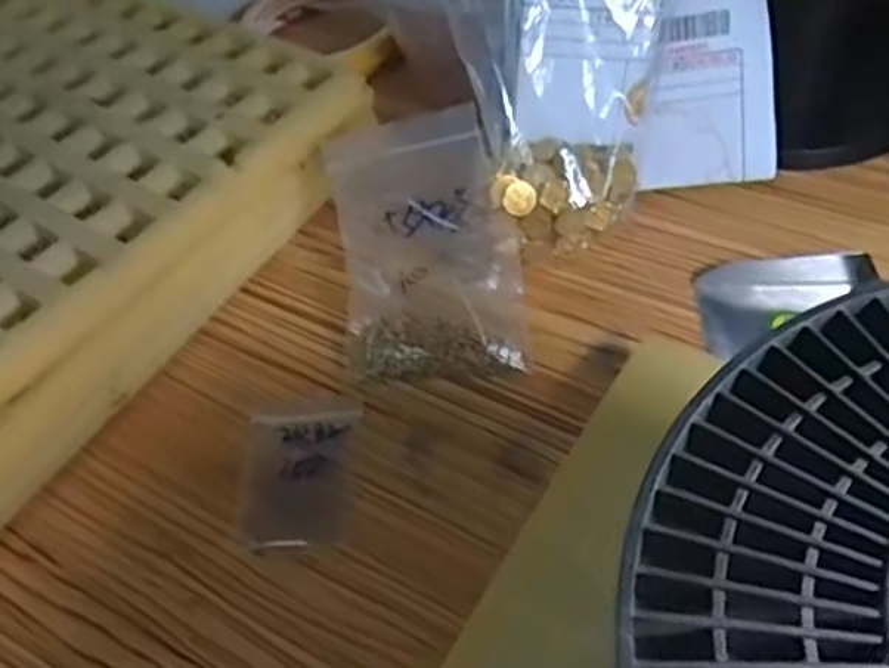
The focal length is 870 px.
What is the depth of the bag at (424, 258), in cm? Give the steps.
Endpoints: (412, 117), (444, 375)
Physical size ≈ 9.7 cm
Size in pixels = √((444 - 412)² + (375 - 117)²) = 260 px
Depth = focal length × physical size / size in pixels = 870 × 9.7 / 260 = 32.5 cm
